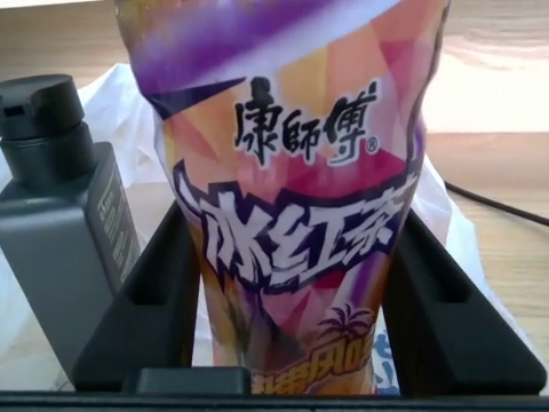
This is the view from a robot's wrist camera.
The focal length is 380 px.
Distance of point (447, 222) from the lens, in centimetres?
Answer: 22.0cm.
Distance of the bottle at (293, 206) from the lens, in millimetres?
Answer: 74mm.
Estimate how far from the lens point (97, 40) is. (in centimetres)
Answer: 42.7cm.
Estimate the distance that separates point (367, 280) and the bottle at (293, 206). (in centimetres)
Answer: 2.9cm.
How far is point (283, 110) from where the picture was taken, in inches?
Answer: 2.5in.
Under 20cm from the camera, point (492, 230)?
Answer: No.
